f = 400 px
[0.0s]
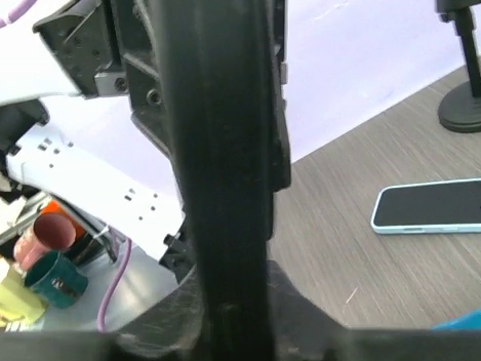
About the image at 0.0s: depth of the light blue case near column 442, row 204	47 cm.
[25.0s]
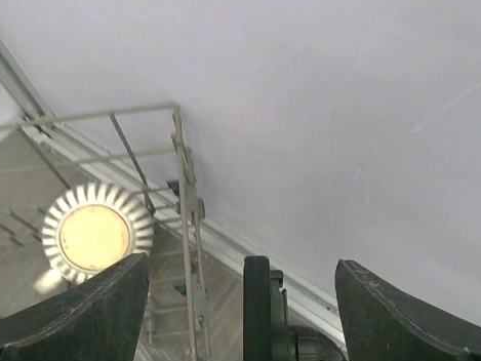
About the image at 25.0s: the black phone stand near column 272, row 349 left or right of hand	Right.
